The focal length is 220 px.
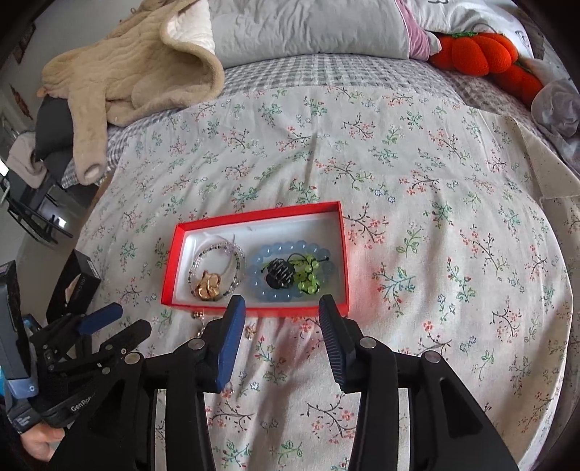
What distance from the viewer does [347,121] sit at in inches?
12.94

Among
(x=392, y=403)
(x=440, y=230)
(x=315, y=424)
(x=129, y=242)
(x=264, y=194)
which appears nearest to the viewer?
(x=392, y=403)

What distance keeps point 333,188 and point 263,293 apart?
0.517 feet

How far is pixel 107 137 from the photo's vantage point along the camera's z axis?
2.056 ft

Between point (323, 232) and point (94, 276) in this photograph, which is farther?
point (94, 276)

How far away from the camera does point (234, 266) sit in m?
0.218

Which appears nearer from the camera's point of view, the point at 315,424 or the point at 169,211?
the point at 315,424

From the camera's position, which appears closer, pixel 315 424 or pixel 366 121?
pixel 315 424

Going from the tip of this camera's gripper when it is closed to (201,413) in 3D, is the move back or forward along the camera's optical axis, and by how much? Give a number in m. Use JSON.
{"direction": "back", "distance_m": 0.082}

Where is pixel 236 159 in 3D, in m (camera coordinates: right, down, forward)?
(-0.082, -0.150, 0.365)

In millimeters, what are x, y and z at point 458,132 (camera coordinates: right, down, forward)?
(303, -196, 260)

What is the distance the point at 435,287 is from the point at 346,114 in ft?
1.006

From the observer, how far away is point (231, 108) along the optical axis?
385 mm

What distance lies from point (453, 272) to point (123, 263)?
46.1 cm

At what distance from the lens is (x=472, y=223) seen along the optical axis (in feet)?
0.656

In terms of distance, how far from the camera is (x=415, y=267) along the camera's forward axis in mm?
201

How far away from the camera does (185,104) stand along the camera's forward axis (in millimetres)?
398

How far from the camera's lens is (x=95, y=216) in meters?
0.405

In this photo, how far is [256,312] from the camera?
189 millimetres

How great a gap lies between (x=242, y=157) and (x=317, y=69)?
12.28 inches

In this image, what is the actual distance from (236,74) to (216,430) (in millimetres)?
754

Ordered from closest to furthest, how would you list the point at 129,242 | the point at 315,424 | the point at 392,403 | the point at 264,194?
the point at 392,403
the point at 315,424
the point at 264,194
the point at 129,242

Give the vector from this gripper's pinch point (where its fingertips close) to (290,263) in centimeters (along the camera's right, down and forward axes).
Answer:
(0.5, -2.0, 6.5)

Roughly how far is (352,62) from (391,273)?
0.556 m

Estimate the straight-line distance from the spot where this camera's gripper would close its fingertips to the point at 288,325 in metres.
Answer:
0.095

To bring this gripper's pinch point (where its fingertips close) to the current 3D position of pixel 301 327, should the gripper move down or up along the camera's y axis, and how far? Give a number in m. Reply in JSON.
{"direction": "down", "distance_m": 0.044}

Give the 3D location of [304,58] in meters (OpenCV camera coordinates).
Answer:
(0.060, -0.537, 0.471)
